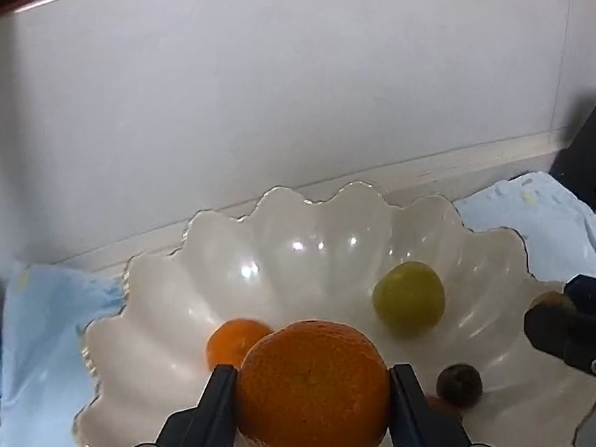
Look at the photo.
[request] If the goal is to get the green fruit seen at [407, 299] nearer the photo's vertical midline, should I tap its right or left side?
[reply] right
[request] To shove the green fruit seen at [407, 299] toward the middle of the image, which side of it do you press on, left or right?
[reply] right
